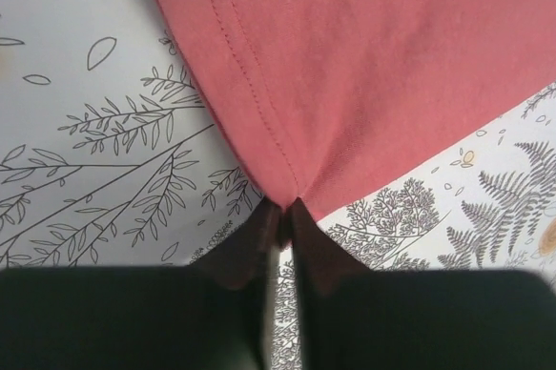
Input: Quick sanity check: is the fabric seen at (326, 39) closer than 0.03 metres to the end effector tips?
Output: No.
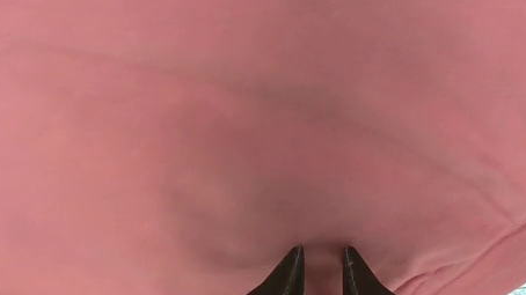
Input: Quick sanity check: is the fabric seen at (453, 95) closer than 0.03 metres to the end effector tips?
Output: No.
